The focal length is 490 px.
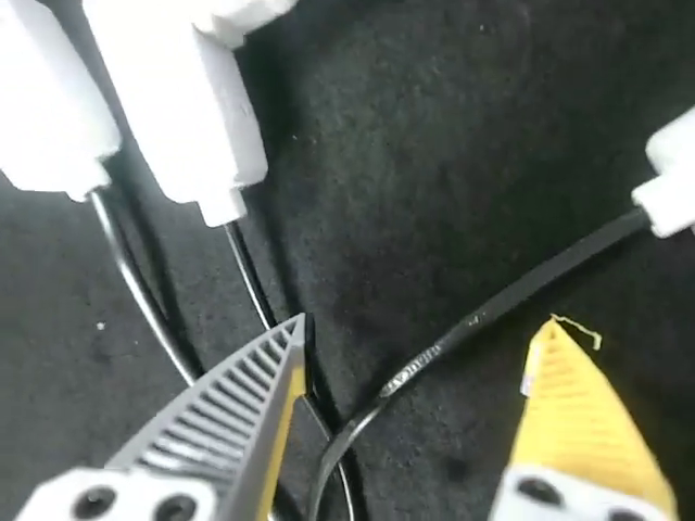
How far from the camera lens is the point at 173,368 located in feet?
0.48

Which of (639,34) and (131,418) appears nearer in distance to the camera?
(639,34)

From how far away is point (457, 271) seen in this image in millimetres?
122

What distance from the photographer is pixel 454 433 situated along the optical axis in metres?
0.13

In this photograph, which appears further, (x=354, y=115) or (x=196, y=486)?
(x=354, y=115)

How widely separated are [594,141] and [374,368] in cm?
7.6

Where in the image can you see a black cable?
[490, 316]

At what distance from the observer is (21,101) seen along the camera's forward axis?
0.12 meters

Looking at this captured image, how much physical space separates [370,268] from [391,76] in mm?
48

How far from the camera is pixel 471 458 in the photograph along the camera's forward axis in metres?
0.13

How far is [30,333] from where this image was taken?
0.16m

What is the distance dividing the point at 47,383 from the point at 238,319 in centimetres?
7.4

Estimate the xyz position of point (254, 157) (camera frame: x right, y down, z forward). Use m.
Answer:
(-0.019, -0.022, 0.115)

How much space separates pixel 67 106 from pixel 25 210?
1.85 inches

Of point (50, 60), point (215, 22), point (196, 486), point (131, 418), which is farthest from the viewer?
point (131, 418)

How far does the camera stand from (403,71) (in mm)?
119

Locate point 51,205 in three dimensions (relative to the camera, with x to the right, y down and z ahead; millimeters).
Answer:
(-87, -15, 152)

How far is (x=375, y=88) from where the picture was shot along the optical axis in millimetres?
122
